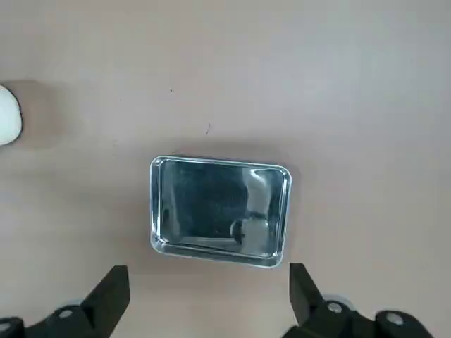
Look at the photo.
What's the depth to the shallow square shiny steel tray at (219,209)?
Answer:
About 53.6cm
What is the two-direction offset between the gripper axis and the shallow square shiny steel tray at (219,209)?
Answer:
Left by 0.6cm, down by 6.6cm
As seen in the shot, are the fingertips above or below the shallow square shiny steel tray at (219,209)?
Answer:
Below
